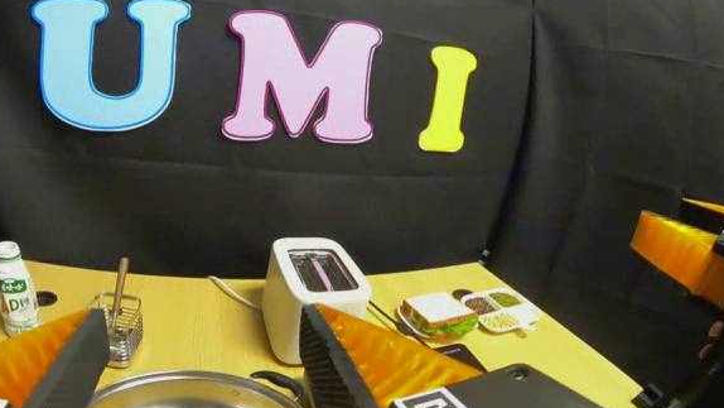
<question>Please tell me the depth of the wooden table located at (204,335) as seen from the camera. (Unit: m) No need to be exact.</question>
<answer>0.64</answer>
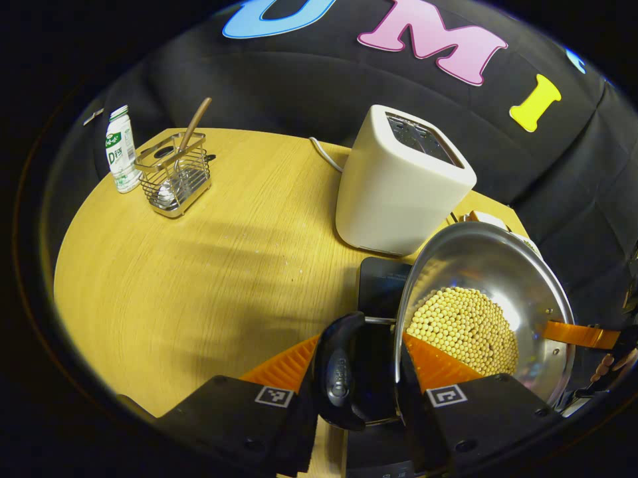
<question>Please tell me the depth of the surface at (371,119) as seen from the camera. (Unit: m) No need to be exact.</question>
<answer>0.22</answer>
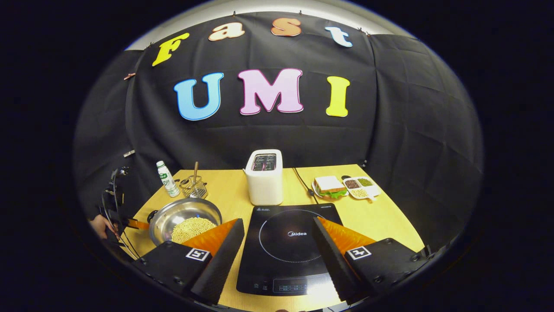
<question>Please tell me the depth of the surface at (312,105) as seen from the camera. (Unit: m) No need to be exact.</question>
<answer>0.76</answer>
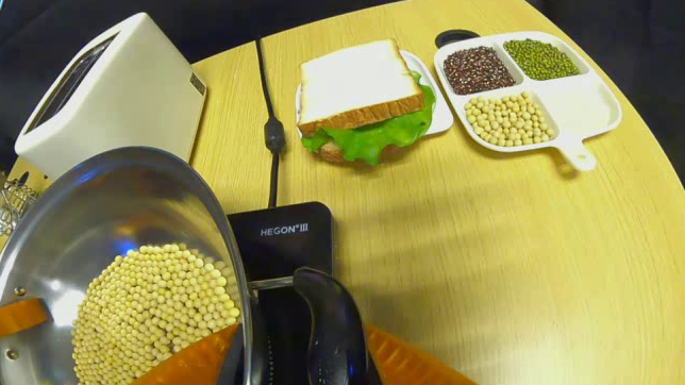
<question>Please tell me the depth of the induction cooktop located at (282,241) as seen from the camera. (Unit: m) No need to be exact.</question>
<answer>0.21</answer>
